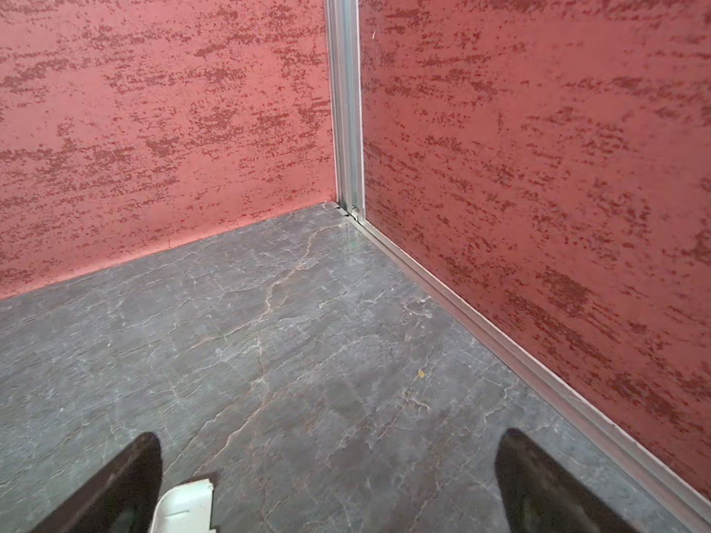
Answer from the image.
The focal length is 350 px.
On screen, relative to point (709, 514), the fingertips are higher.
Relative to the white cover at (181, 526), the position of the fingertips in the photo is higher.
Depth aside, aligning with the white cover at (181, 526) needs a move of 78 mm to the left and 127 mm down.
